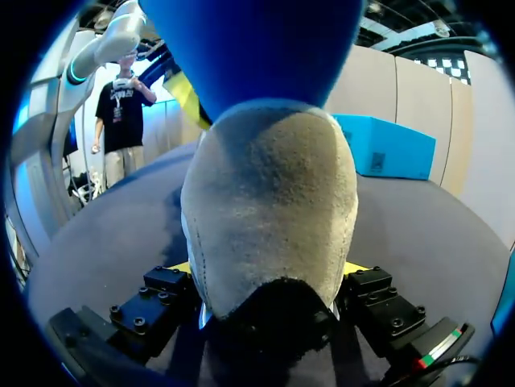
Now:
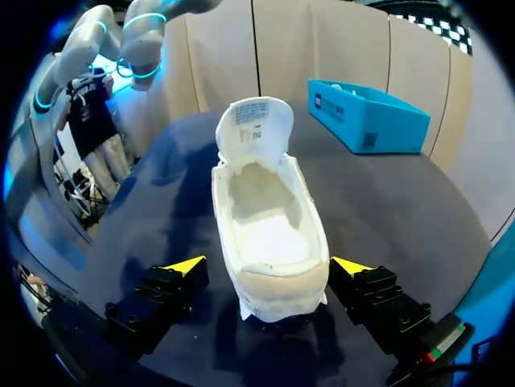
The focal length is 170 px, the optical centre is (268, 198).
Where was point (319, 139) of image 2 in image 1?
hidden
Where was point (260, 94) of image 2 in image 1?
hidden
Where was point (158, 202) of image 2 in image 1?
[152, 192]
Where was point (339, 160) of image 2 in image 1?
hidden
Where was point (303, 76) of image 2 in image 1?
hidden
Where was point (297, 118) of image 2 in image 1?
hidden
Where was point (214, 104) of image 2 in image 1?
hidden
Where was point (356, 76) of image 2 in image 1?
hidden
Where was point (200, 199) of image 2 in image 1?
hidden
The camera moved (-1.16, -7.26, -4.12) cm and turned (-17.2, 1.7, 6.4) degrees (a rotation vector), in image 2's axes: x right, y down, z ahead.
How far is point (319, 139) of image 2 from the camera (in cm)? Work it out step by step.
In image 1: hidden, so can't triangulate
Estimated depth ≈ 43.0 cm
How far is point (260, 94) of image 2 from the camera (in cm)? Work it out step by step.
In image 1: hidden, so can't triangulate
Estimated depth ≈ 147.8 cm
